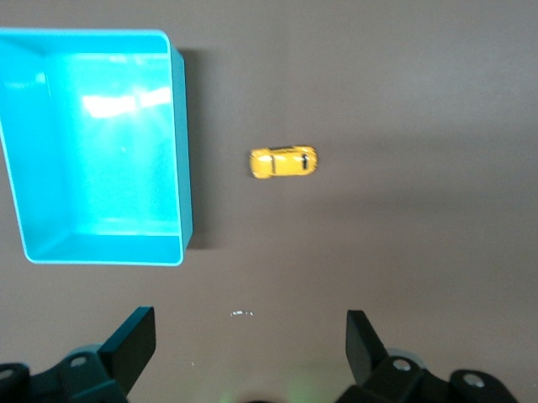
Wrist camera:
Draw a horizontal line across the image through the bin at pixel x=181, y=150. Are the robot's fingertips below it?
Yes.
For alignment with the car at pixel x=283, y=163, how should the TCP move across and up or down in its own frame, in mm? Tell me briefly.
Shift 29 mm right and 97 mm up.
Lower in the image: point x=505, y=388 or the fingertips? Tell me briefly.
In the image, point x=505, y=388 appears lower than the fingertips.
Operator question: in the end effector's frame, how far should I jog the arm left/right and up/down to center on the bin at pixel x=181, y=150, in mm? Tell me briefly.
Move the gripper 126 mm left and 115 mm up.
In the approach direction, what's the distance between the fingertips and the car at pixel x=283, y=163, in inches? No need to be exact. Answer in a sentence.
The along-axis distance from the fingertips to the car at pixel x=283, y=163 works out to 14 in.
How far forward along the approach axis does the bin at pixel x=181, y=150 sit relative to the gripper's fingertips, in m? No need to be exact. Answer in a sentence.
The fingertips would draw even with the bin at pixel x=181, y=150 after a forward move of 0.34 m.
